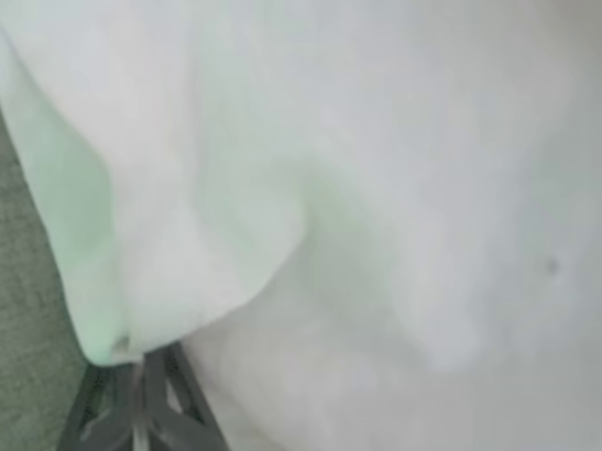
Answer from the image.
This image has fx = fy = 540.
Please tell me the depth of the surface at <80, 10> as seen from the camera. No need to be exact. Close to 7 cm.
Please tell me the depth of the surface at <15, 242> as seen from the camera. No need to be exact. Close to 7 cm.
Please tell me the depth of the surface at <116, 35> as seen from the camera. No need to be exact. Close to 8 cm.
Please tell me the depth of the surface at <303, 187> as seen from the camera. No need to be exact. Close to 10 cm.
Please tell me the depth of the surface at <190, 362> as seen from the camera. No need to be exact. Close to 9 cm.
